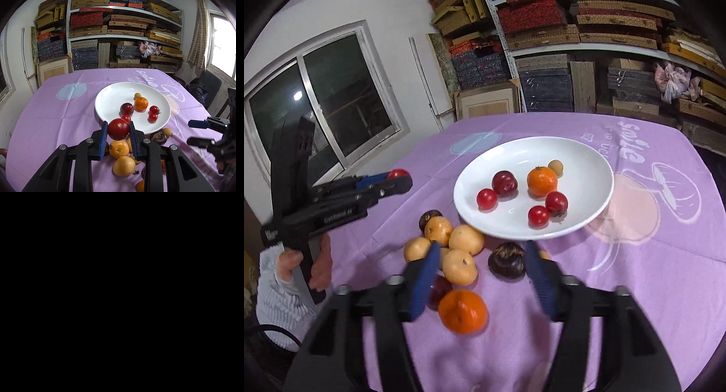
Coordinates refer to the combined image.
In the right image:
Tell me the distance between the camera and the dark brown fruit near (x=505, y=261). 19.7 cm
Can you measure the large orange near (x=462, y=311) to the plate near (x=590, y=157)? 30.2 cm
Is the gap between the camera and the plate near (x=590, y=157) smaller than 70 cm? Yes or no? yes
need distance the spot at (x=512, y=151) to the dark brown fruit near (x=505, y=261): 24.9 cm
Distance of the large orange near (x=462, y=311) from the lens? 13.2 cm
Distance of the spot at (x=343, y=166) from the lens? 109.9 cm
